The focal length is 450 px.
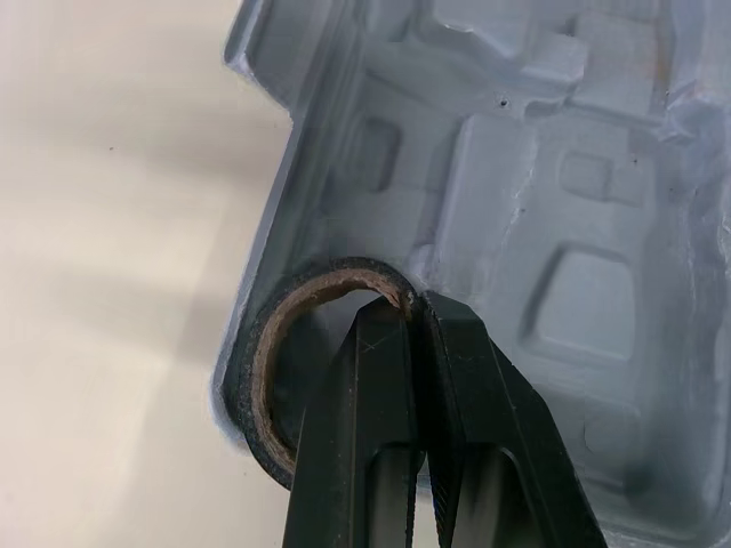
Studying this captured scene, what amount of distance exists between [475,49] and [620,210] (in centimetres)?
6.2

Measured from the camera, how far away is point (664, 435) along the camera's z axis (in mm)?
109

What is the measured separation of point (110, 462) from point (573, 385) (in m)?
0.117

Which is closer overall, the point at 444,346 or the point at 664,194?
the point at 444,346

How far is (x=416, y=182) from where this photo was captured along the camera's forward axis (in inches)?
4.82

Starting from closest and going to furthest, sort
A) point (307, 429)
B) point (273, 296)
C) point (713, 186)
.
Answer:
point (307, 429) < point (273, 296) < point (713, 186)

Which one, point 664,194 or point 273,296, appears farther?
point 664,194

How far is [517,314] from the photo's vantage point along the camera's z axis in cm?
11.5

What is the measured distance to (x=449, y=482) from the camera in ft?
0.200

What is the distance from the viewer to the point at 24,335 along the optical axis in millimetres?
114

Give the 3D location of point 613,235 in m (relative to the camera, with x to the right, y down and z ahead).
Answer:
(0.069, -0.011, 0.123)

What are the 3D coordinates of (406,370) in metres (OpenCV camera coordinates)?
(0.006, 0.014, 0.067)

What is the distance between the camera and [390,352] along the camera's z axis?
7.0cm

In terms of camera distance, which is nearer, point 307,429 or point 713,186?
point 307,429

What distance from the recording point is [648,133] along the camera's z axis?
0.434 ft

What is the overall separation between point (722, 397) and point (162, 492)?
13.6 cm

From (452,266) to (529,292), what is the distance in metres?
0.023

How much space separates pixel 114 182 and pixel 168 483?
8.2cm

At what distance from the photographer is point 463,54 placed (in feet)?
0.429

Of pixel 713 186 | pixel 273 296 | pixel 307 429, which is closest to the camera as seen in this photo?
pixel 307 429

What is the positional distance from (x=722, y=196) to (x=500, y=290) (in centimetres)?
6.8

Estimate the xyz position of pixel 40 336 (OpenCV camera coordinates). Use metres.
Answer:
(-0.085, 0.016, 0.114)

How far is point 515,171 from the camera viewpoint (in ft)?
0.393
